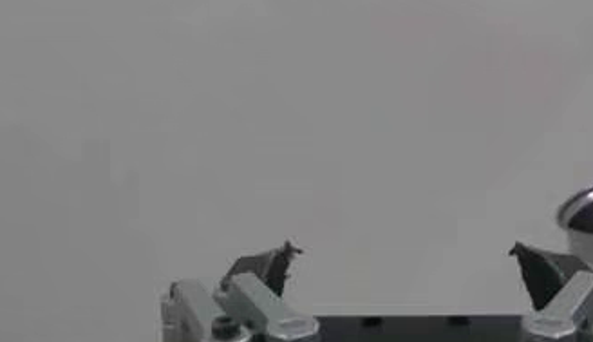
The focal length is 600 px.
Input: What's the distance from my viewpoint to the spot at (107, 122)? Roughly is fine. Reply in plain English.
Output: The depth at the spot at (107, 122) is 67cm.
Input: How far does the camera sit from the spot at (56, 158)? Roughly is fine. Reply in plain English.
Output: Looking through the camera, the spot at (56, 158) is about 68cm away.
Input: How far apart are the spot at (378, 100) and the spot at (65, 237) in real space, point to point? Roughly is fine. Reply in plain English.
Output: The real-world distance between the spot at (378, 100) and the spot at (65, 237) is approximately 37cm.
